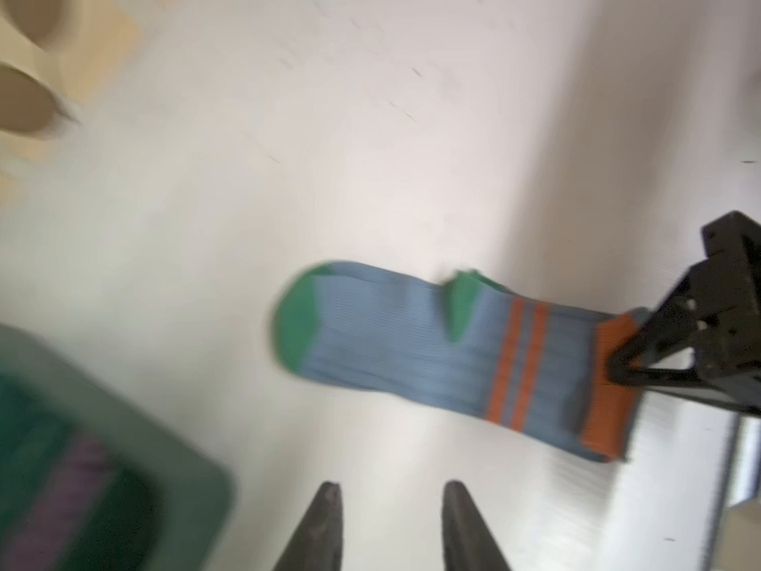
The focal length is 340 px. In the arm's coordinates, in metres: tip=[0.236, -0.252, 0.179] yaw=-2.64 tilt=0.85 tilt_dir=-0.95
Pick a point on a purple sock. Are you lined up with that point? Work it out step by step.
Purple sock: at (63, 499)
Where the gripper would land if it went straight down: (421, 473)
Offset right in the picture ≈ -0.222 m
Offset up in the picture ≈ -0.013 m
Picture right, in the arm's axes = (cos(yaw), sin(yaw)) = (cos(-2.64), sin(-2.64)) = (-0.877, -0.481)
Picture up, in the arm's axes = (-sin(yaw), cos(yaw)) = (0.481, -0.877)
Move = offset right × picture right + offset up × picture up = -0.222 × (-0.877, -0.481) + (-0.013) × (0.481, -0.877) = (0.188, 0.118) m
Goal = tip + move = (0.236, -0.252) + (0.188, 0.118) = (0.424, -0.134) m
Length of the move = √(0.188² + 0.118²) = 0.222 m
Lined up (within 0.02 m)? 0.222 ≥ 0.02, so no
